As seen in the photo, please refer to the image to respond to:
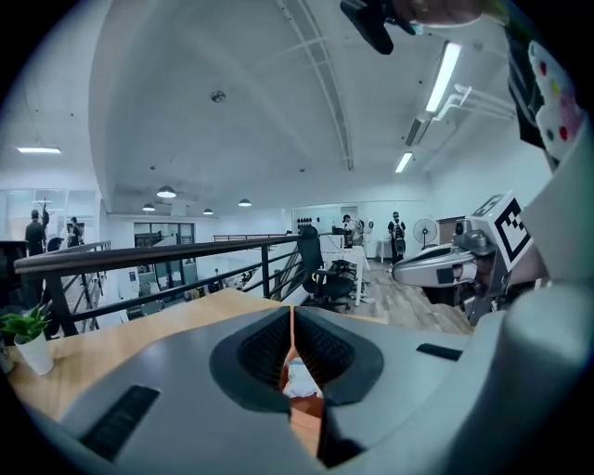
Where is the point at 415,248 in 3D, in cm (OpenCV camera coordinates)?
(449.0, 41.0, 433.5)

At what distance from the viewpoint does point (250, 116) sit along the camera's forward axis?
2.425 meters

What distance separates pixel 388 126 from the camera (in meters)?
2.492

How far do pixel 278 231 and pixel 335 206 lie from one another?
256.6cm

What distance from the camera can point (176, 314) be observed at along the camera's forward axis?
442 millimetres

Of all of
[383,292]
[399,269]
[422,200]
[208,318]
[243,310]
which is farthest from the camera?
[422,200]

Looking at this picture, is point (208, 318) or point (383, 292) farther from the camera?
point (383, 292)

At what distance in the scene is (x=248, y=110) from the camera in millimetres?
2248

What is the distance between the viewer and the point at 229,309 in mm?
541

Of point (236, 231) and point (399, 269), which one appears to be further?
point (236, 231)

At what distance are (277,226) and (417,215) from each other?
5.607 metres

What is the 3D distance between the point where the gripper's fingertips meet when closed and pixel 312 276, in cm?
168.2

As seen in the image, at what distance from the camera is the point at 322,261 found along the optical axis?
1961mm

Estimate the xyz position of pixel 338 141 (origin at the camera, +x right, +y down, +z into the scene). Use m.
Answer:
(1.204, -2.761, 3.464)

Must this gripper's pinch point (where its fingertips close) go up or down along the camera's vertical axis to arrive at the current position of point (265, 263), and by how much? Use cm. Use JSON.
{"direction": "down", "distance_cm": 21.2}

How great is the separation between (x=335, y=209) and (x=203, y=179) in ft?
18.592

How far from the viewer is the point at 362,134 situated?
2999 millimetres

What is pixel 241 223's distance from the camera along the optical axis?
6.390 metres

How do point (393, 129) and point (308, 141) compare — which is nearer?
point (393, 129)

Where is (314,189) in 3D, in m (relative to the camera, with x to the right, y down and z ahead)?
(0.738, -1.980, 5.591)

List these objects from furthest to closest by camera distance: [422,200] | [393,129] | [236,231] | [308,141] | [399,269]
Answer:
[236,231] → [422,200] → [308,141] → [393,129] → [399,269]

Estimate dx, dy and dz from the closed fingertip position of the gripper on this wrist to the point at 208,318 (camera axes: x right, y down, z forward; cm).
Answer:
(-35.6, 26.9, 34.3)

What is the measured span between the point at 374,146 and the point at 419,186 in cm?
255.4

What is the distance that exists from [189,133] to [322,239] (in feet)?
13.195

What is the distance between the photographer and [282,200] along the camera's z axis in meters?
5.943

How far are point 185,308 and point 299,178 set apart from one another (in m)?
5.942

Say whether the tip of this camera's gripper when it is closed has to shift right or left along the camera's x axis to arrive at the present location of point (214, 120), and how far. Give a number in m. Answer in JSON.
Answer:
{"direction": "left", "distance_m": 1.833}
